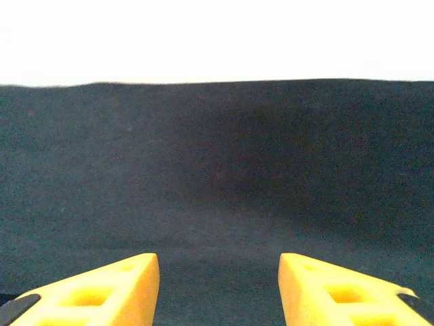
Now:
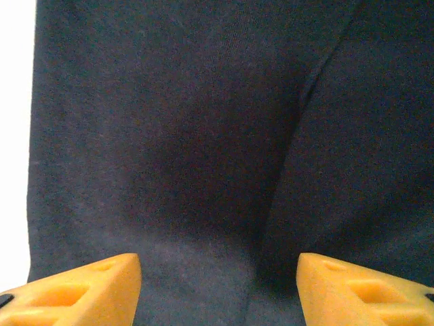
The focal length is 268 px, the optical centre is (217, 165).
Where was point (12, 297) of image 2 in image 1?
on the gripper
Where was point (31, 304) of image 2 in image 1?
on the gripper
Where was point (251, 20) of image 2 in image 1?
out of view
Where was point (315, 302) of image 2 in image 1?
on the gripper
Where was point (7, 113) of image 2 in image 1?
out of view
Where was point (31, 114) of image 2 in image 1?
out of view
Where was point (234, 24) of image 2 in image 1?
out of view
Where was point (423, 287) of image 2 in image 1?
on the gripper
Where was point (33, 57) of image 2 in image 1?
out of view
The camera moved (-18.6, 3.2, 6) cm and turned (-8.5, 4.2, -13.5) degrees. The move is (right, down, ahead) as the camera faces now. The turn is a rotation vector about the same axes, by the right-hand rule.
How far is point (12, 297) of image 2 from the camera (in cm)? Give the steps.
In image 1: it moves with the camera, so can't triangulate
Depth by eye ≈ 6.3 cm
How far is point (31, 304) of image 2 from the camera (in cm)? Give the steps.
In image 1: it moves with the camera, so can't triangulate
Depth by eye ≈ 6.1 cm
